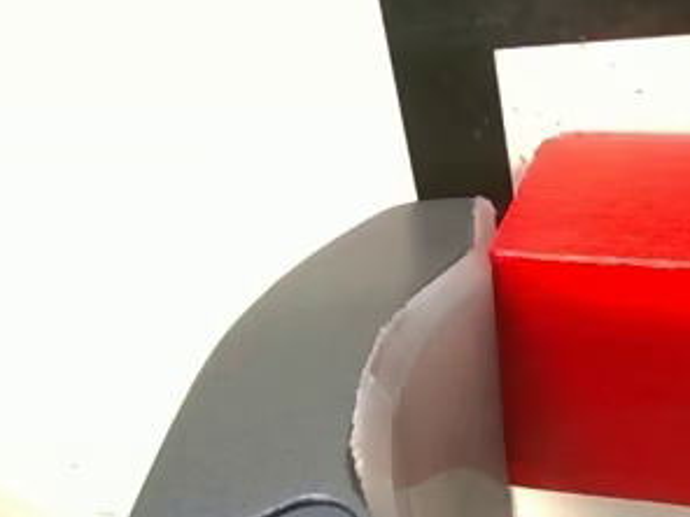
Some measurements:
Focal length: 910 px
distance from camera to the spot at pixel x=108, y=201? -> 19.3 cm
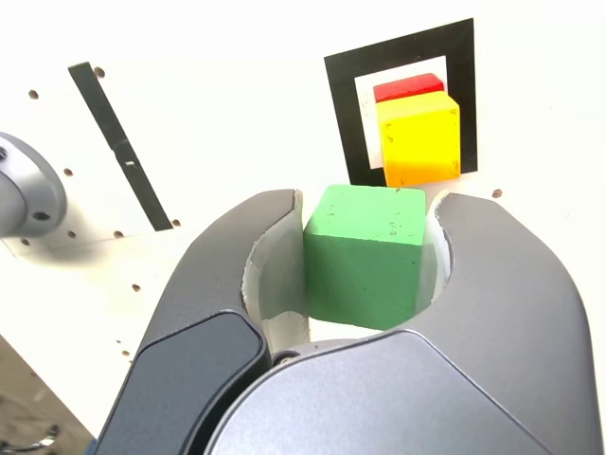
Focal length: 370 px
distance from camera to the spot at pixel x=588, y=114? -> 25.3 cm
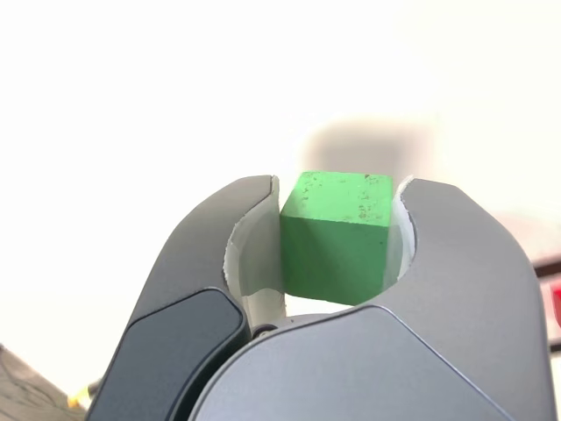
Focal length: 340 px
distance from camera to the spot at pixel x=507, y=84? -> 18.0 cm
